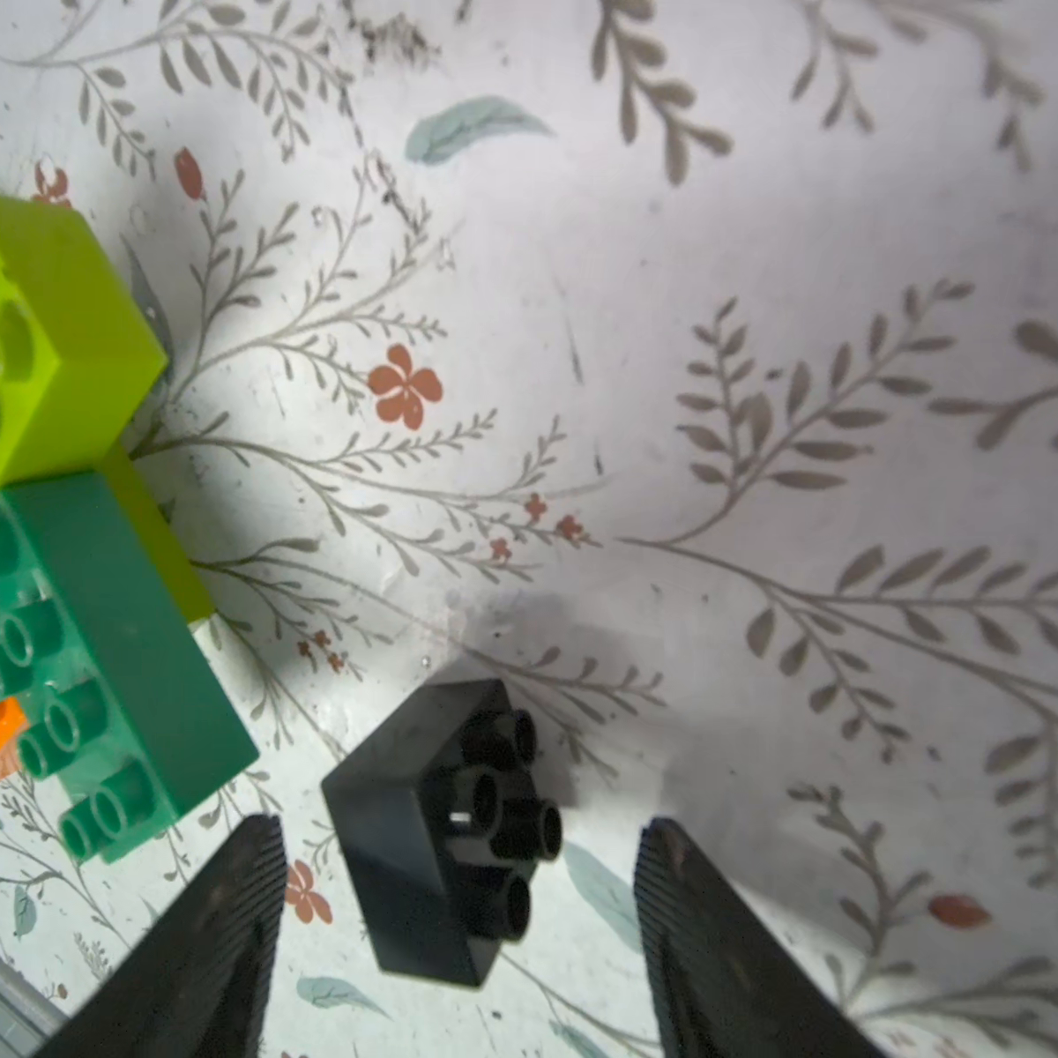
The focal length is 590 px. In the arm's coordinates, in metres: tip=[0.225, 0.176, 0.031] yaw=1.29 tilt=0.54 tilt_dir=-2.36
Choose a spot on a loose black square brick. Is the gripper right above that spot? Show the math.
Loose black square brick: pixel (446, 842)
Spot straight below the gripper: (463, 855)
Gap right in the image ≈ 0.002 m
Gap up in the image ≈ 0.010 m
Image right, in the arm's axes = (cos(yaw), sin(yaw)) = (cos(1.29), sin(1.29)) = (0.277, 0.961)
Image up, in the arm's axes = (-sin(yaw), cos(yaw)) = (-0.961, 0.277)
Move = gap right × image right + gap up × image up = 0.002 × (0.277, 0.961) + 0.010 × (-0.961, 0.277) = (-0.009, 0.005) m
New position = tip + move = (0.225, 0.176) + (-0.009, 0.005) = (0.216, 0.181) m
Length of the move = √((-0.009)² + 0.005²) = 0.010 m
Lined up (within 0.02 m)? 0.010 < 0.02, so yes
